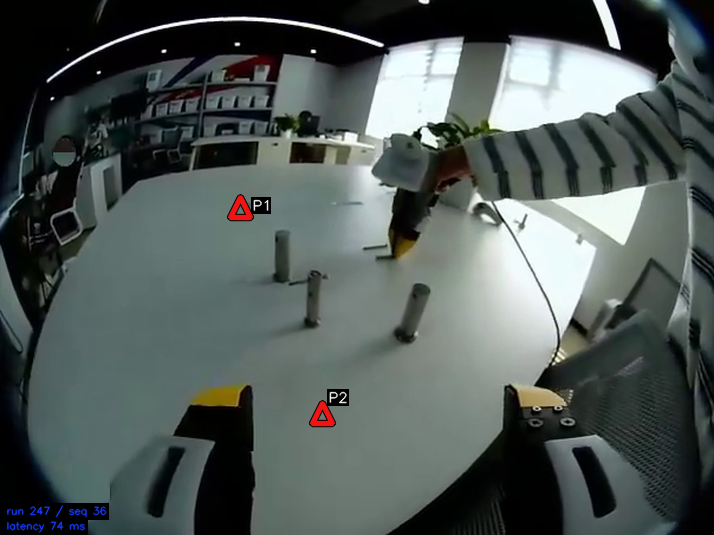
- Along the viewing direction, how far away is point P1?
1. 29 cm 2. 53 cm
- 2
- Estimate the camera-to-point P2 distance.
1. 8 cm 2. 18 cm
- 2
